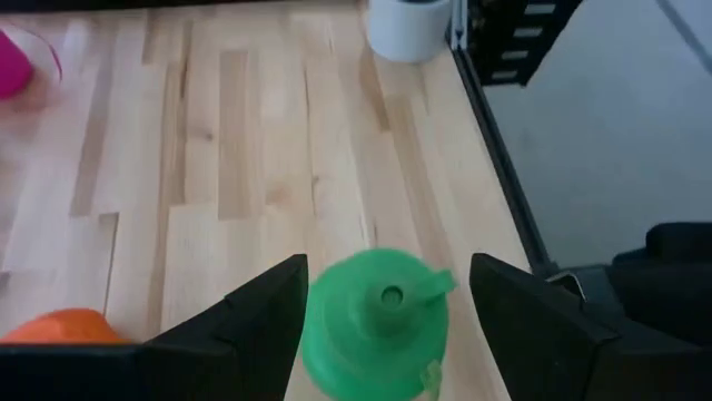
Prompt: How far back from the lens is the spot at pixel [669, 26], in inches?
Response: In camera coordinates, the spot at pixel [669, 26] has a depth of 67.8 in.

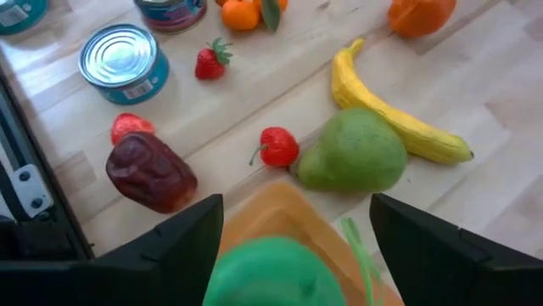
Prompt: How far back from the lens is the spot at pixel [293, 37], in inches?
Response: In camera coordinates, the spot at pixel [293, 37] has a depth of 13.2 in.

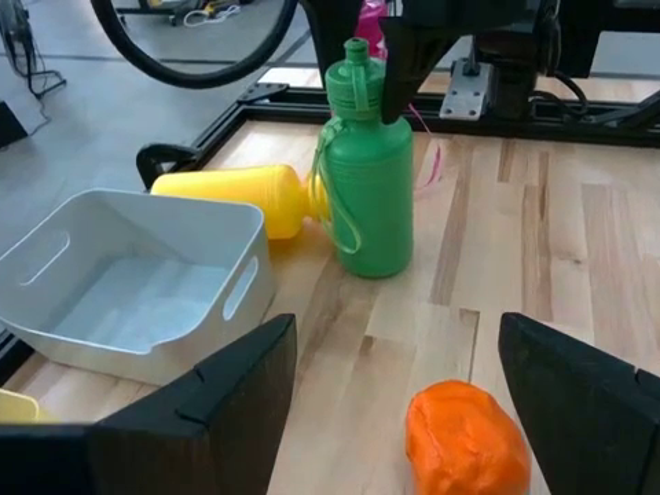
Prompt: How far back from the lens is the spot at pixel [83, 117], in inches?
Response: In camera coordinates, the spot at pixel [83, 117] has a depth of 114.2 in.

